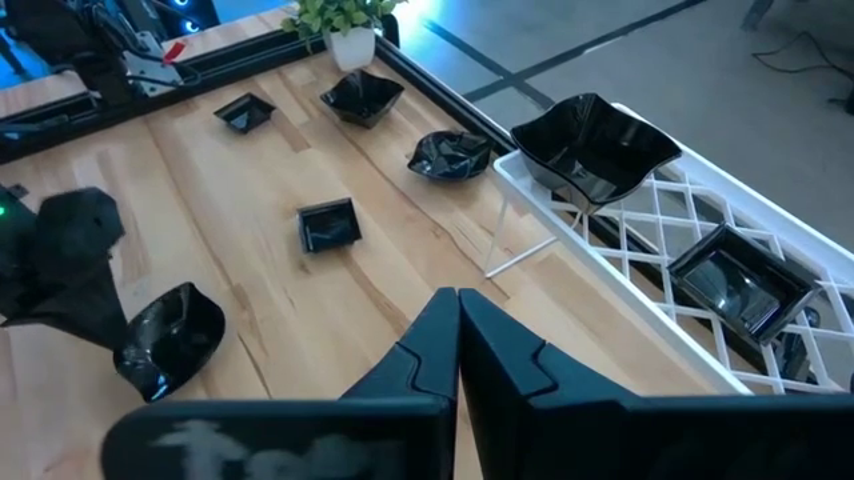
Comparing how far the angular black plate near (x=330, y=231) and the dark rounded mini plate near (x=176, y=331) are from the camera, the nearer is the dark rounded mini plate.
Measured across, the angular black plate near (x=330, y=231) comes to 2.4 inches.
The physical width of the glossy black mini plate near (x=247, y=112) comes out to 2.4 inches.
